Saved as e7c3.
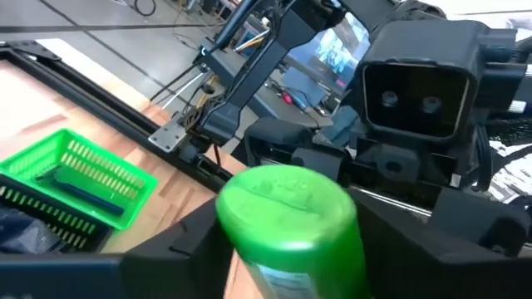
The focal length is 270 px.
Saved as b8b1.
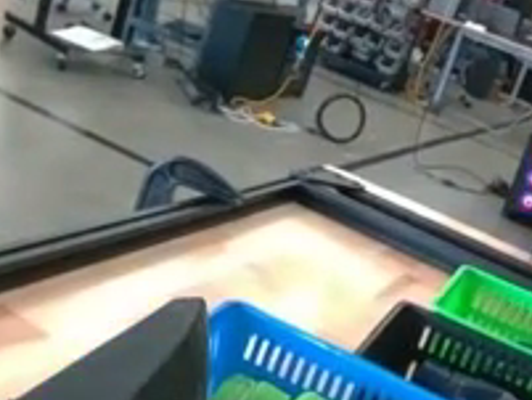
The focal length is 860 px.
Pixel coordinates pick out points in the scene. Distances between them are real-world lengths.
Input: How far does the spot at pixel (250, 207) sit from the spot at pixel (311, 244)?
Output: about 6.0 cm
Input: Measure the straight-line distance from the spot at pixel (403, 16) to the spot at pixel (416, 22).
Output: about 7.8 cm
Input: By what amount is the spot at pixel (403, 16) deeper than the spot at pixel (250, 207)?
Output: about 351.2 cm
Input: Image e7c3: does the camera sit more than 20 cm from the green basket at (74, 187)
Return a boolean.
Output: true
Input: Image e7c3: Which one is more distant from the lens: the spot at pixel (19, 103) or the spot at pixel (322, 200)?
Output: the spot at pixel (19, 103)
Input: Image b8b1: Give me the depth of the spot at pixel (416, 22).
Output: about 423.6 cm
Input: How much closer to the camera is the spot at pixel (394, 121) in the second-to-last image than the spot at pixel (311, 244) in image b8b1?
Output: 53.5 cm
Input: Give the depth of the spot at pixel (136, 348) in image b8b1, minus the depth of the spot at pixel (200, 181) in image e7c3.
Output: -48.9 cm
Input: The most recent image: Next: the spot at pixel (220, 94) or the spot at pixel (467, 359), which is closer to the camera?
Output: the spot at pixel (467, 359)
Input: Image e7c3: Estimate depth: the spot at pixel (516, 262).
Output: about 4.2 cm
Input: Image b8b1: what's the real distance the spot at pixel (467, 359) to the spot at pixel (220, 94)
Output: about 363.8 cm
